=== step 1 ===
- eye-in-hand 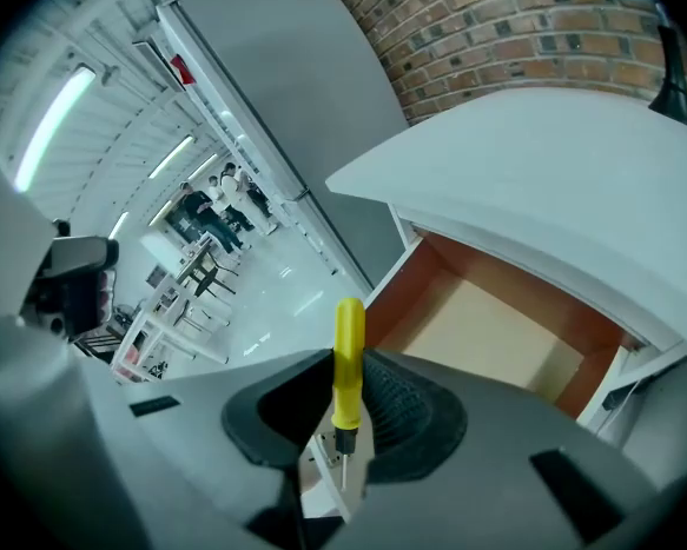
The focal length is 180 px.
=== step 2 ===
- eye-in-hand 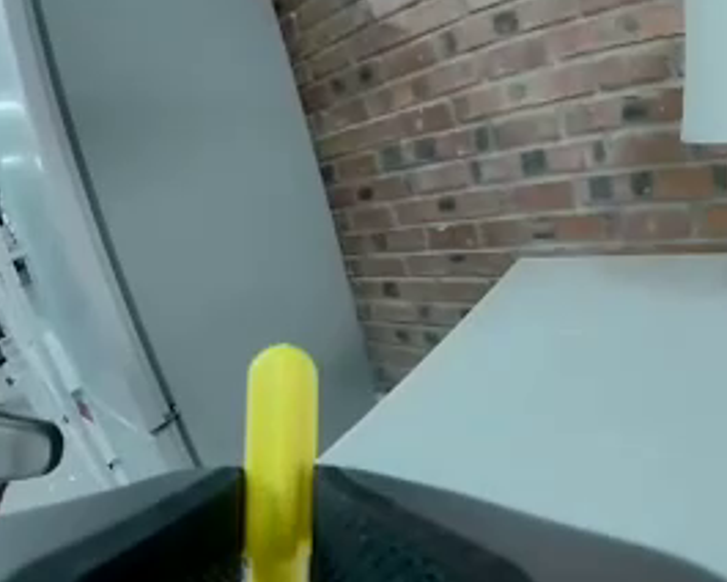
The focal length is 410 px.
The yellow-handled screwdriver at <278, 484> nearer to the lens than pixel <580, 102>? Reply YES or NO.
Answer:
YES.
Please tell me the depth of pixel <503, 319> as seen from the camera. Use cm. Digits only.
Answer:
57.0
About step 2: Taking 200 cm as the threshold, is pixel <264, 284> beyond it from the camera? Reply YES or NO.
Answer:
NO.
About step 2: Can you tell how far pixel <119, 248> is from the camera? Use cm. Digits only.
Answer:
53.8
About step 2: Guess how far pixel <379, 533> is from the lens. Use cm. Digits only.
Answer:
8.1
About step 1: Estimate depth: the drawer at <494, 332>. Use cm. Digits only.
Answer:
21.3
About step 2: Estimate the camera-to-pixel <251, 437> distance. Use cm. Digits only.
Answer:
11.2
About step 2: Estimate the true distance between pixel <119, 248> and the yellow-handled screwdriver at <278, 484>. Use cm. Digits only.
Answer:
55.6
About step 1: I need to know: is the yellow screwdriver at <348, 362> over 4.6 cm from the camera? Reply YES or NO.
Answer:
YES.
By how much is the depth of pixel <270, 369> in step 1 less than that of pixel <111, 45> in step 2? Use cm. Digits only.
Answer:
42.4
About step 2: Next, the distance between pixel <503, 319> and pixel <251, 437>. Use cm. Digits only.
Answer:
51.0
